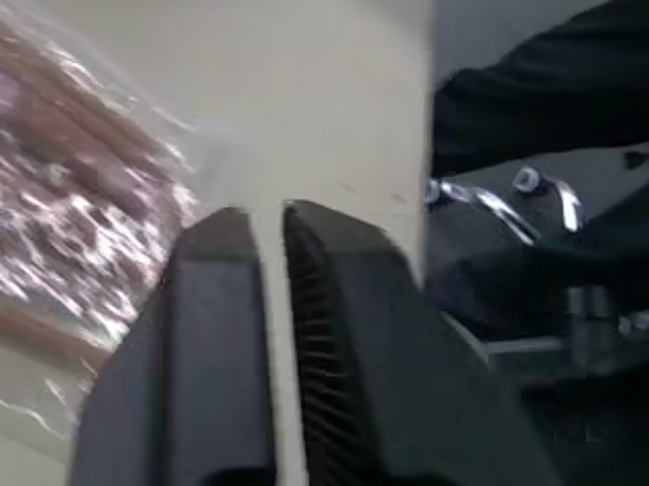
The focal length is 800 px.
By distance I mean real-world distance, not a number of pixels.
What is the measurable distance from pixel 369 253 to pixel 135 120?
0.112 meters

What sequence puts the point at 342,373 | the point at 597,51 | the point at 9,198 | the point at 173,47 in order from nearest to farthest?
the point at 342,373 < the point at 9,198 < the point at 173,47 < the point at 597,51

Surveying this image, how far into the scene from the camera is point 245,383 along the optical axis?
0.065m

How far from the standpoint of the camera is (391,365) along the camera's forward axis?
0.227 feet

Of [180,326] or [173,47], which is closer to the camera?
[180,326]

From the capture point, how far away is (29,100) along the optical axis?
0.162 metres

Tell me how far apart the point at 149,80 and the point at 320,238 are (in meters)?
0.118

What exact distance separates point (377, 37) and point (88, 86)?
0.113m

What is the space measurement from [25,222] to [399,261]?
0.318ft

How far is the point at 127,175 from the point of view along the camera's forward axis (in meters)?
0.172

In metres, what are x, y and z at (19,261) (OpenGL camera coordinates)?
(-0.059, -0.004, -0.149)

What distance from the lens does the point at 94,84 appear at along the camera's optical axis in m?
0.175

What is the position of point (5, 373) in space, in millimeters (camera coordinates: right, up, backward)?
(-57, -24, -140)

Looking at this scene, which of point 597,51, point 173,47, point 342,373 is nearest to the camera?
point 342,373

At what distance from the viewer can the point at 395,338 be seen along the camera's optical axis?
72 mm

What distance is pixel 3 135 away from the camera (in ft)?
0.509

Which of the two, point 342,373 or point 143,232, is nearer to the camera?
point 342,373

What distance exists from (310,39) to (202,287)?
0.567 feet

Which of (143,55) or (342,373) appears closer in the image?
(342,373)

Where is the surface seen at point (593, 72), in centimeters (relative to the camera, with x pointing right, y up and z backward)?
(29.7, 19.3, -93.3)

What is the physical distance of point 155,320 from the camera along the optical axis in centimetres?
7.3

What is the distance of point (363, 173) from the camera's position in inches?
8.85

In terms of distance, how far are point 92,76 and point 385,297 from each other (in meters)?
0.123
